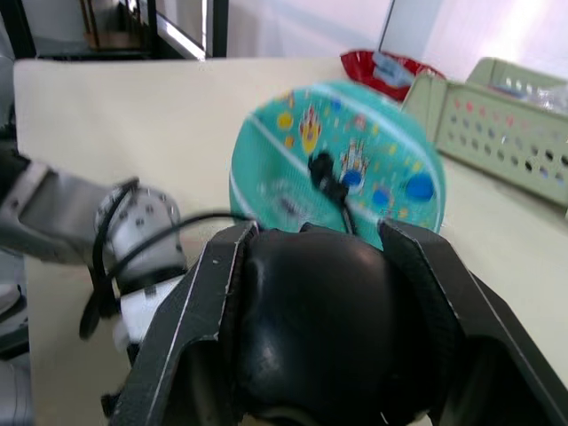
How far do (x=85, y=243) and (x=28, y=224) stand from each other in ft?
0.12

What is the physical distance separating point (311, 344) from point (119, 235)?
0.21 m

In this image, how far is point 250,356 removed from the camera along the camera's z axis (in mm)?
63

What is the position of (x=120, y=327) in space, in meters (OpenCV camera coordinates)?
(-0.092, 0.066, 0.194)

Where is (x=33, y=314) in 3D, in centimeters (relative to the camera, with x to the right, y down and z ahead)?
(-19.3, 8.0, 26.4)

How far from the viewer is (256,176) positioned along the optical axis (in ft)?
0.93

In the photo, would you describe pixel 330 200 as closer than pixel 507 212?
Yes

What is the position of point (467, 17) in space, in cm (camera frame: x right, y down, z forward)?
(39.8, -42.2, 75.5)

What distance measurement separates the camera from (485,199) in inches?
17.92

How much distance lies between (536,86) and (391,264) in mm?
646

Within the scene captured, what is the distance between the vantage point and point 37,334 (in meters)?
0.25

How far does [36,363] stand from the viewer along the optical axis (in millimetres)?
238

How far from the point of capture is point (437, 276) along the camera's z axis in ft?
0.21

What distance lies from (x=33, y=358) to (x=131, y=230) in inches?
4.49

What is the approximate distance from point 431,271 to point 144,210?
0.22 m

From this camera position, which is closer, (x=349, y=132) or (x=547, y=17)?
(x=349, y=132)

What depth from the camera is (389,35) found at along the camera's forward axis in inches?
36.64

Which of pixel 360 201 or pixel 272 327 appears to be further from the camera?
pixel 360 201

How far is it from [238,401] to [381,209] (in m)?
0.20

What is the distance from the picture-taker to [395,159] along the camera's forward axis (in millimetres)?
239

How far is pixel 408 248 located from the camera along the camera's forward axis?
7.5 cm

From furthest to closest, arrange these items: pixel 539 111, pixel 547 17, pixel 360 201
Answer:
pixel 547 17 → pixel 539 111 → pixel 360 201

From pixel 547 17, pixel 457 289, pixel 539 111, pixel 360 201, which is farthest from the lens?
pixel 547 17
